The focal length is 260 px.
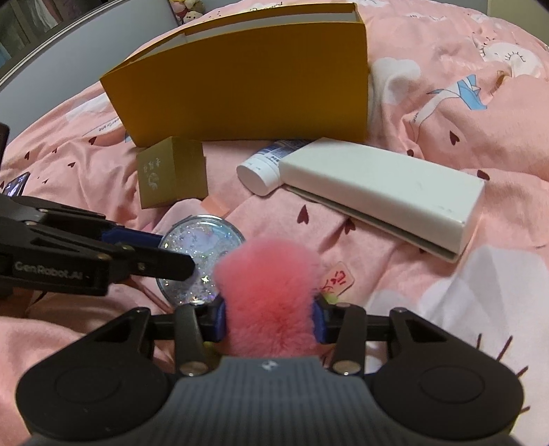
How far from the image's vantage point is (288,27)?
16.3cm

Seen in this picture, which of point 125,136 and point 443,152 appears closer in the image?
point 443,152

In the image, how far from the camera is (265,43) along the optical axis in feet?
0.589

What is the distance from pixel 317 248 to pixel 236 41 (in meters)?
0.183

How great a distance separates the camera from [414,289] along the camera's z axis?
5.39 inches

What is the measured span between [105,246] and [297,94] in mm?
194

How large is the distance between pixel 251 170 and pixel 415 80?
0.730ft

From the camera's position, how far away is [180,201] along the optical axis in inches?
8.45

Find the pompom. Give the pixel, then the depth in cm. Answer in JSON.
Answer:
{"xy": [270, 296], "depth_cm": 10.9}

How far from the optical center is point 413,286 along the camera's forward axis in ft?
0.455

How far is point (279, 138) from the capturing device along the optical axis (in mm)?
259

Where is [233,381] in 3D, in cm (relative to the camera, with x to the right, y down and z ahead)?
(-0.9, 3.5, 4.9)

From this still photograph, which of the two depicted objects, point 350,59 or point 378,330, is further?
point 350,59

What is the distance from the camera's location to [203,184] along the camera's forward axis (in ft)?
0.795

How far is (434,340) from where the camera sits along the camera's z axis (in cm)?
6.4

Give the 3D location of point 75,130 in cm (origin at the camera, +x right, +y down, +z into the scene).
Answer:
(-33.3, -16.0, 32.4)

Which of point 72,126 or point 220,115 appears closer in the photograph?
point 220,115

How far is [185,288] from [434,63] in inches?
14.74
